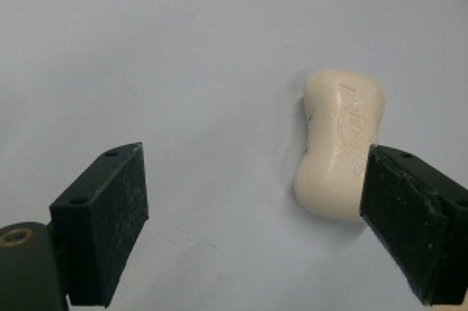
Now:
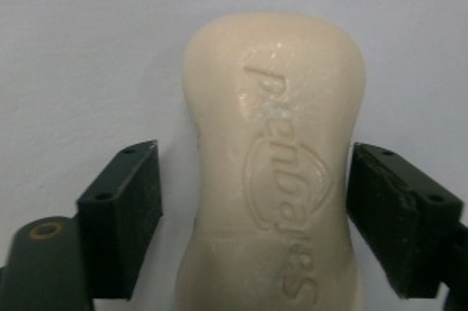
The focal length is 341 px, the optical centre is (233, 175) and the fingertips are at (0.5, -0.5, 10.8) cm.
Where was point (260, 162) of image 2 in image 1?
[345, 119]
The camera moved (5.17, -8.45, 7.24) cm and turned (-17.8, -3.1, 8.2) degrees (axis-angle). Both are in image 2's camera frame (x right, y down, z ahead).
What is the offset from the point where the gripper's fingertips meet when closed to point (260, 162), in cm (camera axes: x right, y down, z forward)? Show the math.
Match in image 1: (345, 119)
Lens distortion: small
Without the rotation = (345, 119) rotated by (17.8, 3.1, -8.2) degrees = (362, -22)
Disparity in y = -22 − 162 = -184 px
Pixels from centre = -22 − 175 = -197 px
Depth = (focal length × move down − pixels from centre × move ahead) ÷ disparity = (341 × (-8.45) − (-197) × 7.24) ÷ (-184) = (-2881.45 − (-1426.28)) ÷ (-184) = -1455.17 ÷ (-184) = 7.9 cm
Right of the camera = (x − centre x) × depth ÷ focal length = (260 − 233) × 7.9 ÷ 341 = 0.6 cm
Down from the camera = (y − centre y) × depth ÷ focal length = (162 − 175) × 7.9 ÷ 341 = -0.3 cm
From the fingertips = (right, down, depth) − fingertips = (0.6, -0.3, 7.9) − (0.5, -0.5, 10.8) = (0.1, 0.2, -2.9) cm
If I closed now, would that point be between the fingertips? maybe
